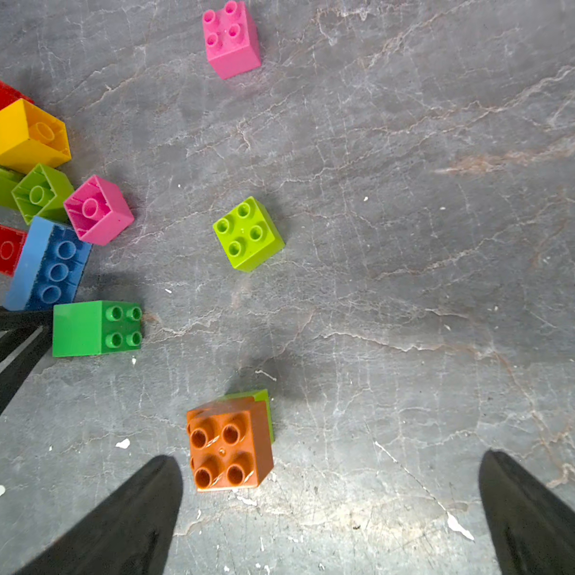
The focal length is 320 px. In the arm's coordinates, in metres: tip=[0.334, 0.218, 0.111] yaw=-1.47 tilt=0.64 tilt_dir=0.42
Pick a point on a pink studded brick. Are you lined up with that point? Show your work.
Pink studded brick: at (229, 40)
Spot straight below the gripper: (370, 402)
Error right in the image ≈ -0.089 m
Error up in the image ≈ 0.218 m
Image right, in the arm's axes = (cos(yaw), sin(yaw)) = (cos(-1.47), sin(-1.47)) = (0.101, -0.995)
Image up, in the arm's axes = (-sin(yaw), cos(yaw)) = (0.995, 0.101)
Move = error right * image right + error up * image up = -0.089 * (0.101, -0.995) + 0.218 * (0.995, 0.101) = (0.208, 0.111) m
Goal = tip + move = (0.334, 0.218) + (0.208, 0.111) = (0.542, 0.329) m
Distance to move = sqrt(0.208^2 + 0.111^2) = 0.236 m
Lined up (within 0.02 m)? 0.236 >= 0.02, so no
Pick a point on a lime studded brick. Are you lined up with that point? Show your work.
Lime studded brick: at (248, 235)
Spot straight below the gripper: (370, 402)
Error right in the image ≈ -0.071 m
Error up in the image ≈ 0.094 m
Image right, in the arm's axes = (cos(yaw), sin(yaw)) = (cos(-1.47), sin(-1.47)) = (0.101, -0.995)
Image up, in the arm's axes = (-sin(yaw), cos(yaw)) = (0.995, 0.101)
Move = error right * image right + error up * image up = -0.071 * (0.101, -0.995) + 0.094 * (0.995, 0.101) = (0.086, 0.080) m
Goal = tip + move = (0.334, 0.218) + (0.086, 0.080) = (0.420, 0.298) m
Distance to move = sqrt(0.086^2 + 0.080^2) = 0.117 m
Lined up (within 0.02 m)? 0.117 >= 0.02, so no
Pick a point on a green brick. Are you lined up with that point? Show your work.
Green brick: at (95, 329)
Spot straight below the gripper: (370, 402)
Error right in the image ≈ -0.168 m
Error up in the image ≈ 0.039 m
Image right, in the arm's axes = (cos(yaw), sin(yaw)) = (cos(-1.47), sin(-1.47)) = (0.101, -0.995)
Image up, in the arm's axes = (-sin(yaw), cos(yaw)) = (0.995, 0.101)
Move = error right * image right + error up * image up = -0.168 * (0.101, -0.995) + 0.039 * (0.995, 0.101) = (0.022, 0.171) m
Goal = tip + move = (0.334, 0.218) + (0.022, 0.171) = (0.356, 0.389) m
Distance to move = sqrt(0.022^2 + 0.171^2) = 0.172 m
Lined up (within 0.02 m)? 0.172 >= 0.02, so no
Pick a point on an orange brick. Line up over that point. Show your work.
Orange brick: at (227, 447)
Spot straight below the gripper: (370, 402)
Error right in the image ≈ -0.060 m
Error up in the image ≈ -0.012 m
Image right, in the arm's axes = (cos(yaw), sin(yaw)) = (cos(-1.47), sin(-1.47)) = (0.101, -0.995)
Image up, in the arm's axes = (-sin(yaw), cos(yaw)) = (0.995, 0.101)
Move = error right * image right + error up * image up = -0.060 * (0.101, -0.995) + (-0.012) * (0.995, 0.101) = (-0.018, 0.058) m
Goal = tip + move = (0.334, 0.218) + (-0.018, 0.058) = (0.316, 0.276) m
Distance to move = sqrt((-0.018)^2 + 0.058^2) = 0.061 m
Lined up to begin with (within 0.02 m)? 0.061 >= 0.02, so no
